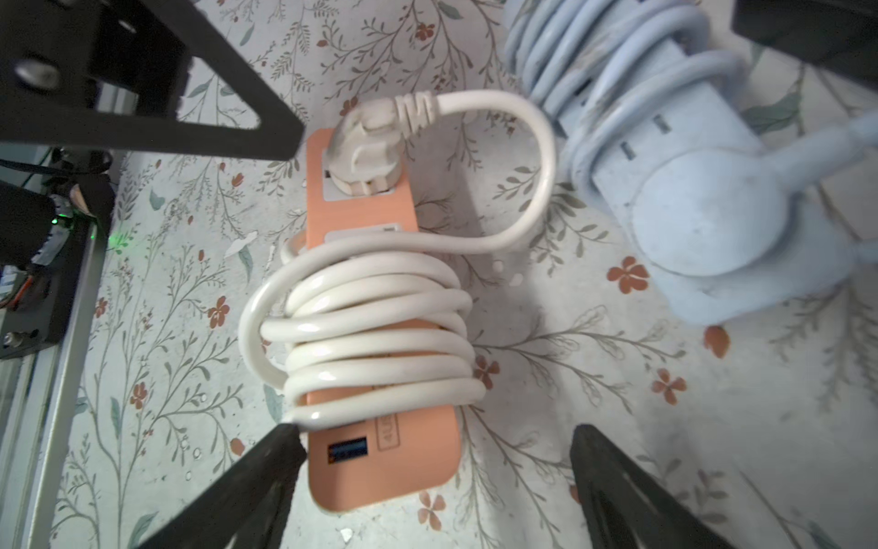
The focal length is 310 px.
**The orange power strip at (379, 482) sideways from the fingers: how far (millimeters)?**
Left: 17 millimeters.

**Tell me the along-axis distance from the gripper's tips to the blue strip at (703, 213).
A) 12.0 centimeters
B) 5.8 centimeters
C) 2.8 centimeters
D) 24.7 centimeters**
C) 2.8 centimeters

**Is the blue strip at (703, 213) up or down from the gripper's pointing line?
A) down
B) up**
B) up

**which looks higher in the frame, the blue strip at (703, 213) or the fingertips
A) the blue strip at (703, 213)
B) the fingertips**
A) the blue strip at (703, 213)

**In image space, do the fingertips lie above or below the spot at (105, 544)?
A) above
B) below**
A) above

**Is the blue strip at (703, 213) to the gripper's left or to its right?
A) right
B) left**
A) right

